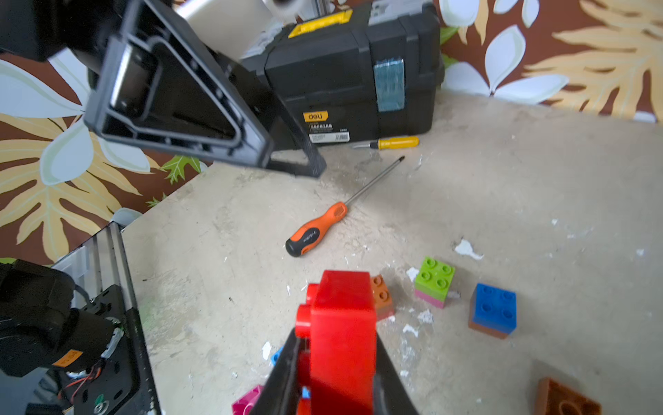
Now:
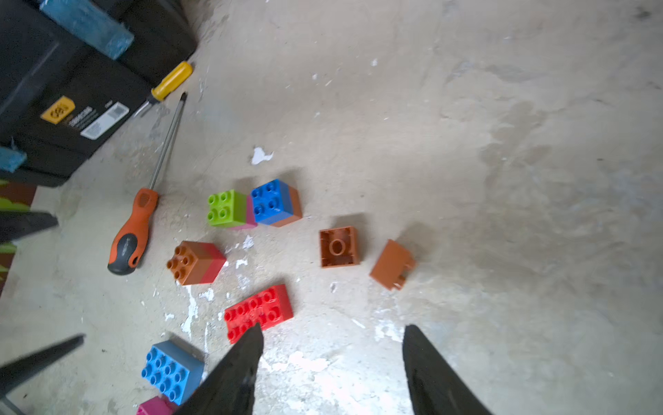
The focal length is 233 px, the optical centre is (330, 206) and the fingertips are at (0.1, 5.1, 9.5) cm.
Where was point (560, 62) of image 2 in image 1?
out of view
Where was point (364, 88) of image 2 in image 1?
[620, 267]
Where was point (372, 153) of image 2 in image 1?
[621, 336]
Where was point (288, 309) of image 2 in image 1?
out of view
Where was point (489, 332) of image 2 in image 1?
out of view
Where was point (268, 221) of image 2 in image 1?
[478, 319]
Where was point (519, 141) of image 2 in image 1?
out of view
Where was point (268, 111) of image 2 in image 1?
[488, 218]
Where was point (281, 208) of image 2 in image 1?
[514, 324]
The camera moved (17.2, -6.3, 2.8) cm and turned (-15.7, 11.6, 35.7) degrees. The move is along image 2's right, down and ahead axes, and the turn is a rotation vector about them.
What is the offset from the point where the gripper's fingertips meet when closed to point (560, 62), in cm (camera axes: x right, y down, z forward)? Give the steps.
In image 1: out of view, so can't triangulate
Depth by eye ≈ 19.1 cm
Right of the camera ≈ 19.0 cm
Down from the camera ≈ -11.0 cm
From the fingertips = (right, down, depth) - fingertips = (19.0, -11.0, 19.1) - (0.1, 5.1, 9.5) = (18.9, -16.1, 9.6) cm
Between the fingers? no
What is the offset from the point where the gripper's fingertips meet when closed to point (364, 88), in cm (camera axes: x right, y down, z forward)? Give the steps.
In image 1: (620, 267)
Lens distortion: small
Corrected for the turn = (620, 267) rotated by (15.7, -11.6, -35.7) degrees = (504, 58)
Parallax in x = 504 - 364 = 140 px
Pixels from centre = 504 - 330 = 174 px
Depth = (focal length × move right - pixels from centre × move ahead) / parallax = (233 × 17.2 - 174 × 2.8) / 140 = (4007.6 - 487.2) / 140 = 3520.4 / 140 = 25.1 cm
Right of the camera ≈ 3.7 cm
Down from the camera ≈ -11.9 cm
From the fingertips = (right, down, depth) - fingertips = (3.7, -11.9, 25.1) - (0.1, 5.1, 9.5) = (3.6, -17.0, 15.6) cm
Between the fingers? no
